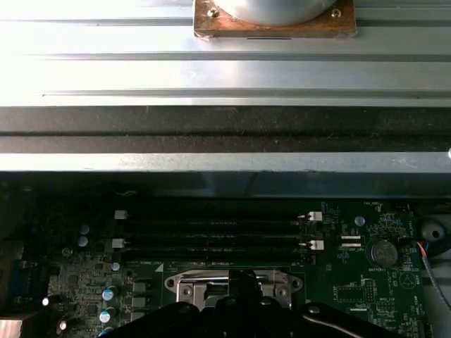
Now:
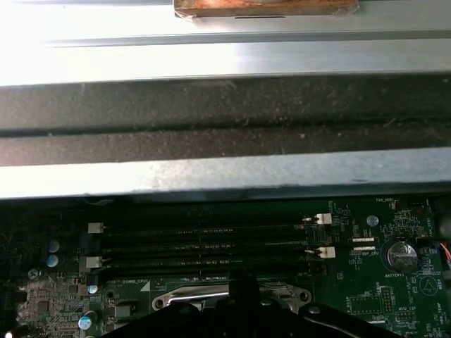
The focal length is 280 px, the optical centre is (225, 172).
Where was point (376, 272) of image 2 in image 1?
[361, 265]
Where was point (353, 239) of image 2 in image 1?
[341, 236]
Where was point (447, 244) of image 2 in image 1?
[423, 244]
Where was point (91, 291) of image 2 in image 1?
[114, 268]
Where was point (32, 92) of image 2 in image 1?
[118, 110]
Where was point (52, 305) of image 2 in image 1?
[80, 279]
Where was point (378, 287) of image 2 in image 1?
[362, 279]
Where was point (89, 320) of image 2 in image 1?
[111, 293]
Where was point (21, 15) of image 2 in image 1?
[63, 32]
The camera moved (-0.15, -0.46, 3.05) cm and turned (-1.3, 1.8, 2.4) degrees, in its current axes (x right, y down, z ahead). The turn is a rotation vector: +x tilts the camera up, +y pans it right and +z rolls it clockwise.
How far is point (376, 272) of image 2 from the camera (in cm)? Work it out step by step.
In image 1: (361, 265)
Lens distortion: small
With the camera's turn undone = (361, 265) rotated by (1.3, -1.8, -2.4) degrees = (353, 251)
Shift in x = 353 − 376 = -23 px
Pixels from centre = 353 − 225 = 128 px
Depth = (focal length × move right − pixels from centre × move ahead) ÷ shift = (280 × (-0.15) − 128 × 3.05) ÷ (-23) = (-42 − 390.4) ÷ (-23) = -432.4 ÷ (-23) = 18.8 cm
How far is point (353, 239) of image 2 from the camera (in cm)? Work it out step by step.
In image 1: (341, 236)
Lens distortion: small
With the camera's turn undone = (341, 236) rotated by (1.3, -1.8, -2.4) degrees = (333, 224)
Shift in x = 333 − 353 = -20 px
Pixels from centre = 333 − 225 = 108 px
Depth = (focal length × move right − pixels from centre × move ahead) ÷ shift = (280 × (-0.15) − 108 × 3.05) ÷ (-20) = (-42 − 329.4) ÷ (-20) = -371.4 ÷ (-20) = 18.6 cm
